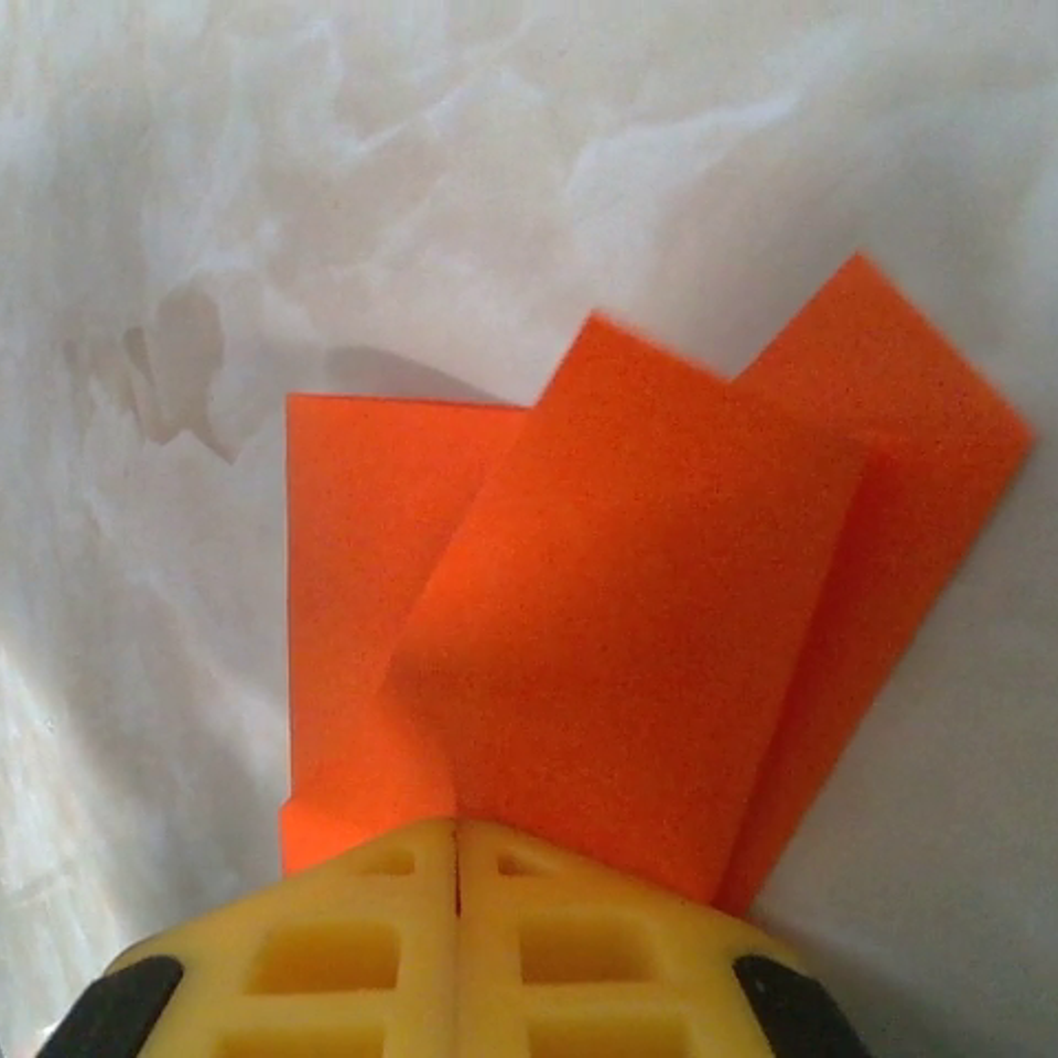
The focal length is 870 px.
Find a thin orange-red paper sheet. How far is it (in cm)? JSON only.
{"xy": [578, 616], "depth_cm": 7.4}
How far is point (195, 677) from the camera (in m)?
0.155
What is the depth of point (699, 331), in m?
0.071
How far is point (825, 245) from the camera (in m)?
0.062
